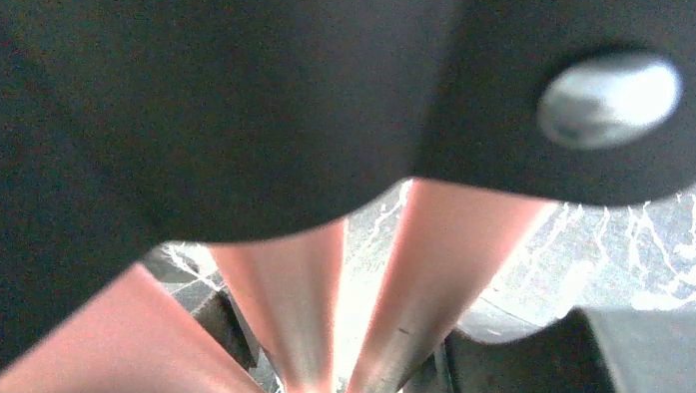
**Question:** How far into the scene is pixel x=497, y=292, counting from the camera? A rough figure will do. Use a full sentence.
**Answer:** The camera is separated from pixel x=497, y=292 by 319 millimeters.

**Question:** Pixel x=518, y=307 to pixel x=497, y=292, how far? A rough figure will do. Tell me briefly.
**Answer:** Straight-line distance, pixel x=518, y=307 to pixel x=497, y=292: 18 millimeters.

**Question:** I need to know which is nearer the camera, pixel x=124, y=384 or pixel x=369, y=254. Use a full sentence.
**Answer:** Comparing pixel x=124, y=384 with pixel x=369, y=254, the nearer to the camera is pixel x=124, y=384.

